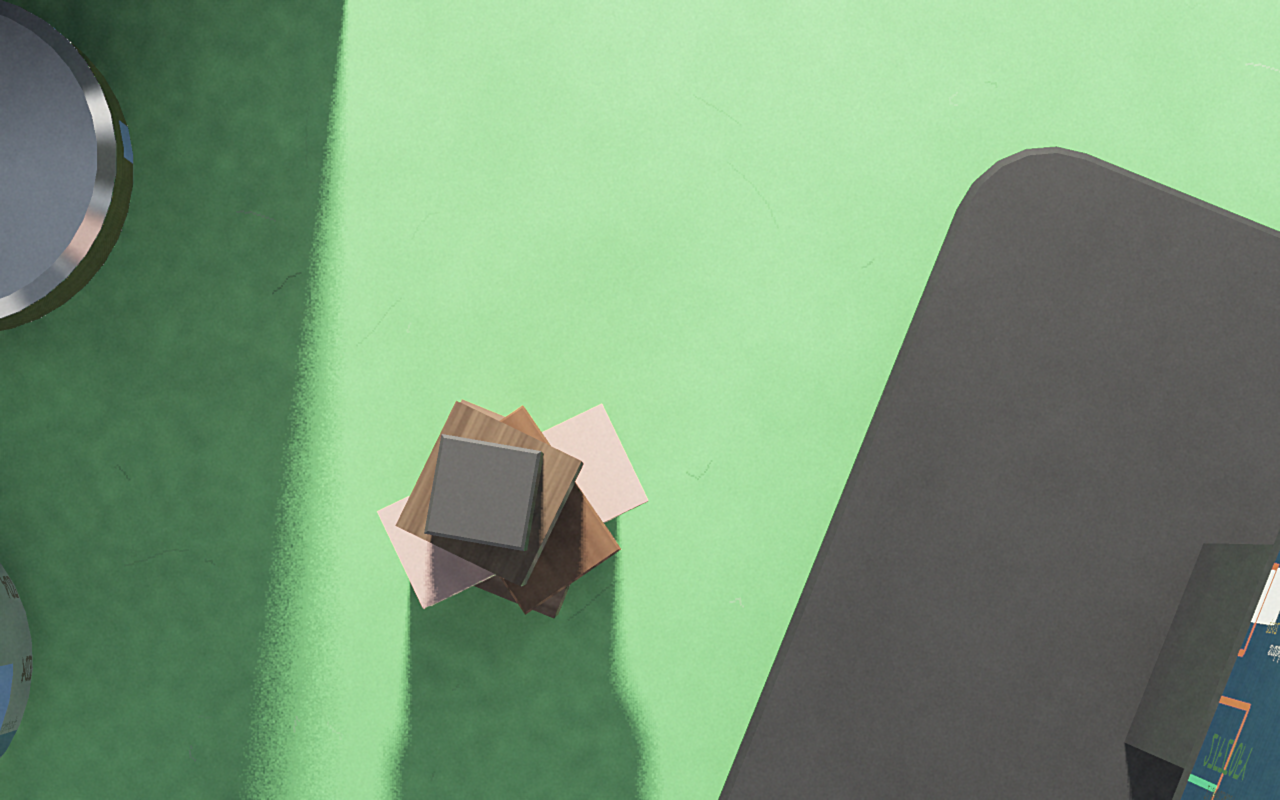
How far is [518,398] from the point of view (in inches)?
31.73

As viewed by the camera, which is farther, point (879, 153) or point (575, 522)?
point (879, 153)

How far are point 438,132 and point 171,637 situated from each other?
0.149m

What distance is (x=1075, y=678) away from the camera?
2.601 ft

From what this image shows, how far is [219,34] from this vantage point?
81.0cm

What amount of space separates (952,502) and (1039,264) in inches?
2.58

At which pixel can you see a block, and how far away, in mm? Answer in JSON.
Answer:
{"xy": [484, 492], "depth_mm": 659}

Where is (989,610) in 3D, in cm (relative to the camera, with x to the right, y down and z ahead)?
(9.0, 5.4, 79.3)

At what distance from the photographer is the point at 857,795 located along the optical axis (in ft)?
2.597

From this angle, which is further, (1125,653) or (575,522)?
(1125,653)

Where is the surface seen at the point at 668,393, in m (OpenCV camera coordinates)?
(0.007, -0.002, 0.806)

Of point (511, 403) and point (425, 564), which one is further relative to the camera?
point (511, 403)

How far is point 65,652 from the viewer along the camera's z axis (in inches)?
31.62

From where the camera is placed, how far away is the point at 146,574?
804 mm

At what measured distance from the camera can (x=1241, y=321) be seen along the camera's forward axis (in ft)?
2.613

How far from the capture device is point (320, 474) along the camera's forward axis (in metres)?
0.805

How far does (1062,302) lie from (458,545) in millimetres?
197

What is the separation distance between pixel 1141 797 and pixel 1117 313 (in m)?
0.124
